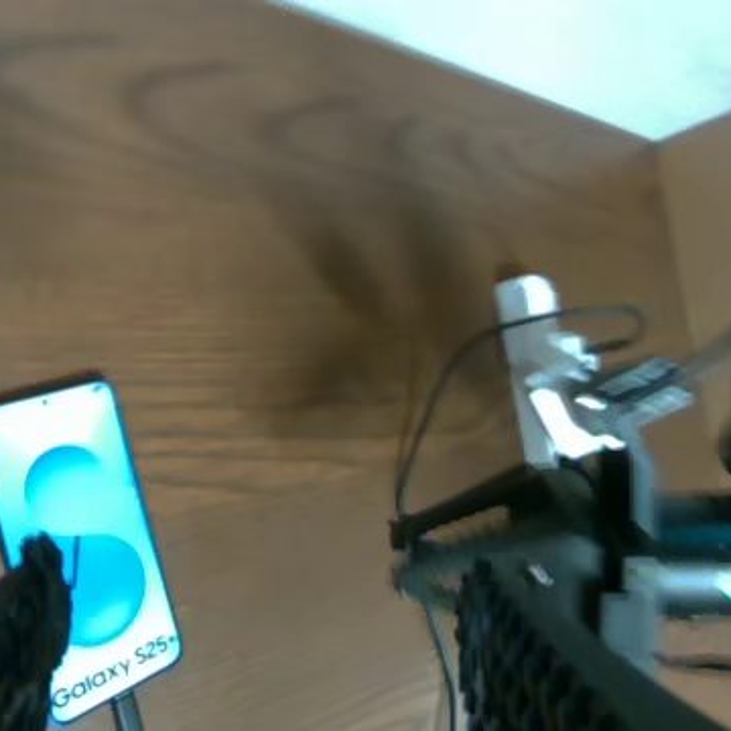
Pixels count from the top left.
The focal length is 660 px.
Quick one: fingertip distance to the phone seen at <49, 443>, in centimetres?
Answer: around 25.6 centimetres
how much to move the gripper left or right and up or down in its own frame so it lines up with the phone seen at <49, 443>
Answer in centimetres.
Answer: left 10.9 centimetres, then down 10.6 centimetres
